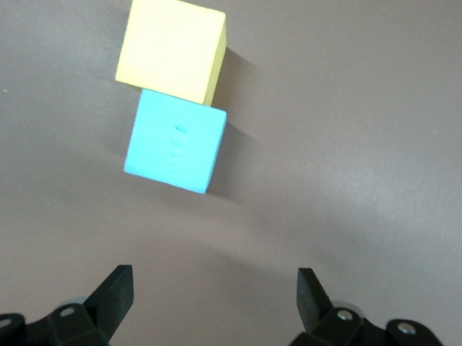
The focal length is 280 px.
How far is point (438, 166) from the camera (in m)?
0.26
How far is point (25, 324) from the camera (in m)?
0.10
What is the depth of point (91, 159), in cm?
25.2
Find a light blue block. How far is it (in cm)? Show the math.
Location: (177, 133)
Edge pixels: (133, 129), (216, 153)
Apparent span = √((216 − 133)² + (153 − 129)²) = 86 px
Physical span ≈ 5.9 cm
Distance = focal length × physical span ÷ apparent span = 280 × 5.9 ÷ 86 = 19.2 cm
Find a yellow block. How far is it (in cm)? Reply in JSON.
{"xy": [172, 54], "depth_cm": 18.2}
